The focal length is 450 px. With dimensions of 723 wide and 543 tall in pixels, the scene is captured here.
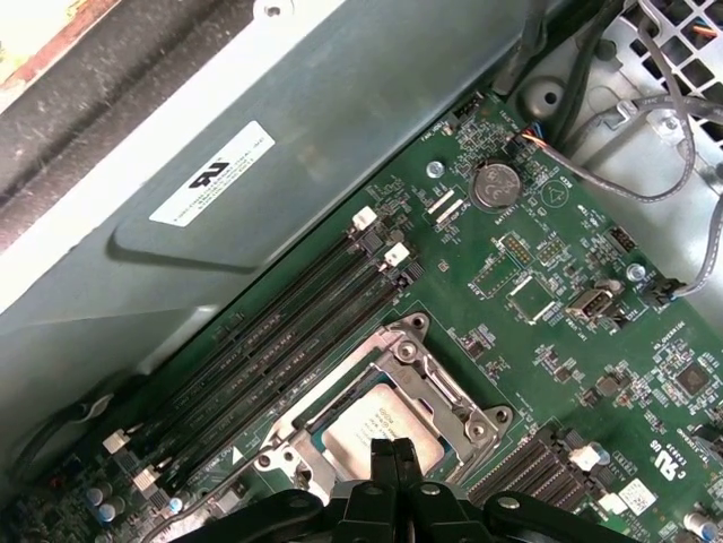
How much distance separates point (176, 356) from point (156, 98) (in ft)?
0.565

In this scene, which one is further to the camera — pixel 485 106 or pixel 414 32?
pixel 485 106

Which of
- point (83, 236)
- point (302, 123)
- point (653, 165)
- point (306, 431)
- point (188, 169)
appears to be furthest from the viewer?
point (653, 165)

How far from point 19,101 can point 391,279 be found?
0.513ft

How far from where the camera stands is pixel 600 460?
188 millimetres

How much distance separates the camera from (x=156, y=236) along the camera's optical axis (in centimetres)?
10.1

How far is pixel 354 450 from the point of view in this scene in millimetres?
194

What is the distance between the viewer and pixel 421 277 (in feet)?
0.666

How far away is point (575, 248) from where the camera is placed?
0.201 meters

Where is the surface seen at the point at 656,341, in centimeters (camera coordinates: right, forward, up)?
(13.2, 19.8, -2.9)

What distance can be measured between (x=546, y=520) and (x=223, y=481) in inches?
6.01

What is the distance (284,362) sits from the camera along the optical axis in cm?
20.0

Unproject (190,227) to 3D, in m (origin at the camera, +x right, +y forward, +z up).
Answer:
(-0.043, 0.110, 0.012)

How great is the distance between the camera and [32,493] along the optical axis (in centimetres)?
20.8

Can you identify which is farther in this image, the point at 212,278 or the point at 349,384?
the point at 349,384

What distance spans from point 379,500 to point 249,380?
0.114m

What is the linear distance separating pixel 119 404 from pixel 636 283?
9.58 inches

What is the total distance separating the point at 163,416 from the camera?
205 mm

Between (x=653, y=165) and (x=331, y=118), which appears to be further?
(x=653, y=165)

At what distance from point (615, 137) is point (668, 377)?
0.379 feet

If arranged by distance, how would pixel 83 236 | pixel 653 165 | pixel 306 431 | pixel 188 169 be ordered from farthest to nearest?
pixel 653 165
pixel 306 431
pixel 188 169
pixel 83 236

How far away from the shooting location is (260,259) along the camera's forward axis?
0.620 ft

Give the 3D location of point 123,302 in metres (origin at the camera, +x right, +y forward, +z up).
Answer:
(-0.063, 0.117, -0.007)
